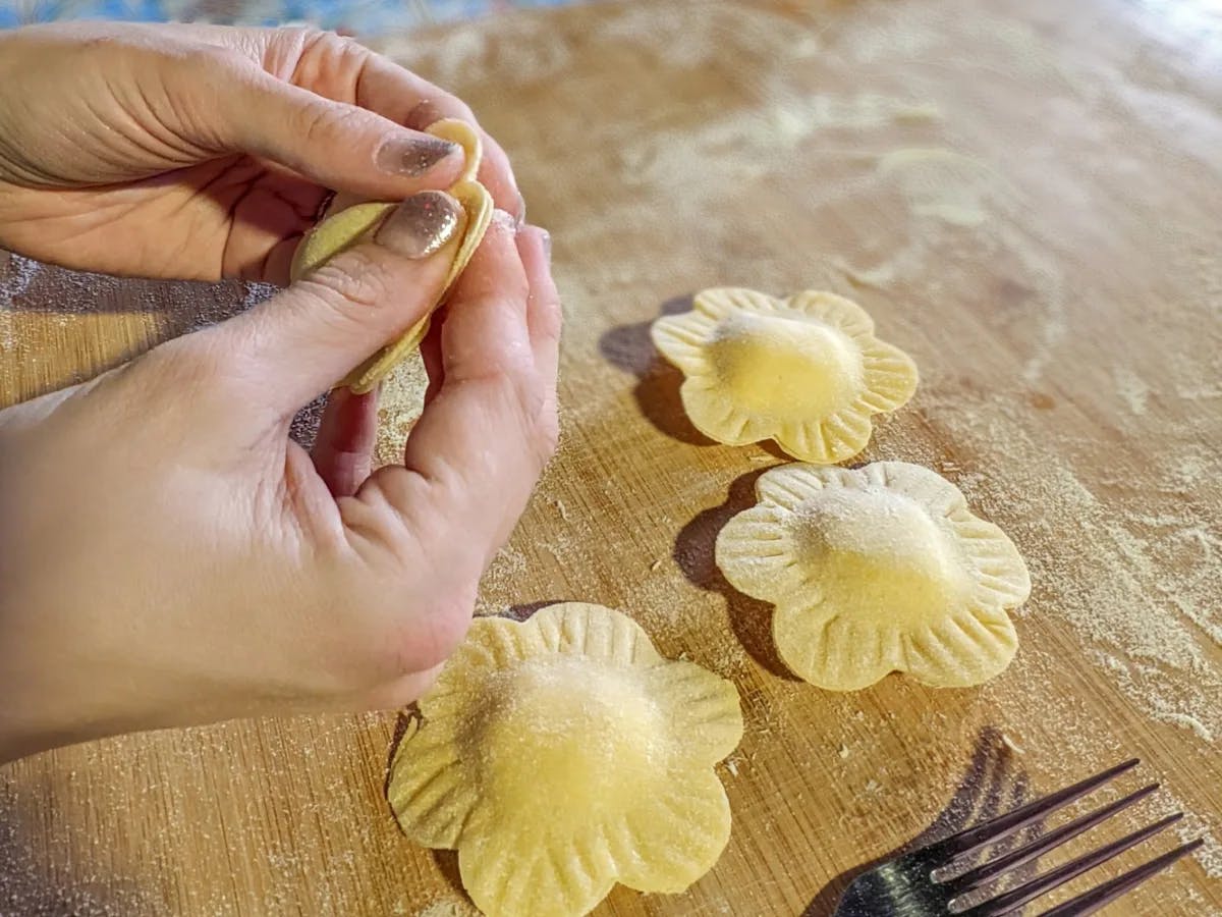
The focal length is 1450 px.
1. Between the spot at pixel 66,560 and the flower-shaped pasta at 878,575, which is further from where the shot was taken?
flower-shaped pasta at 878,575
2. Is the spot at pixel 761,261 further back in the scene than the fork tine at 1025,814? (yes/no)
yes
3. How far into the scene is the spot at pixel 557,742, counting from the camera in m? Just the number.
0.289
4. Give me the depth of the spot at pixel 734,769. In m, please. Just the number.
0.304
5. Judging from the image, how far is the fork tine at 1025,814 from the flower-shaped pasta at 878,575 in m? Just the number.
0.062
